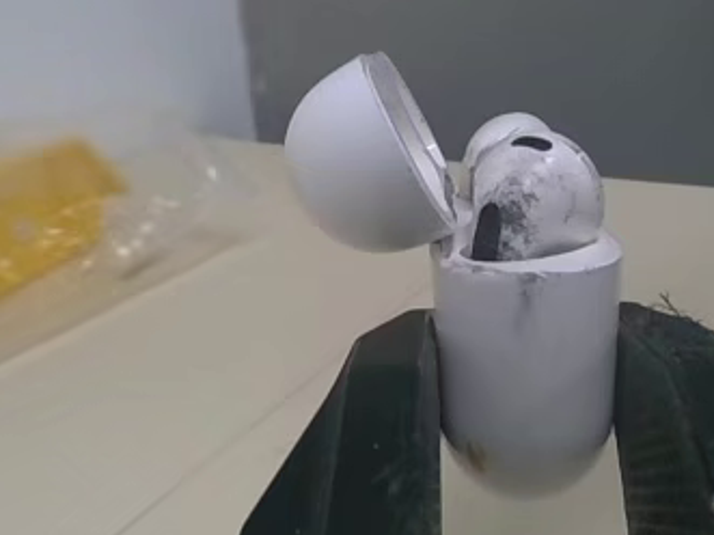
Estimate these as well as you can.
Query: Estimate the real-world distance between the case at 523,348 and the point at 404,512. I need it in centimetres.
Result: roughly 2 centimetres
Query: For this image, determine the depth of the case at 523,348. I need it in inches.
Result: It's about 3 inches away.
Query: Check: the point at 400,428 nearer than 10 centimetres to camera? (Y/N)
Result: Y
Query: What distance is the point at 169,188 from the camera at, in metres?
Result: Around 0.57 metres.
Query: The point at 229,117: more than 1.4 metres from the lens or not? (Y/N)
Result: N
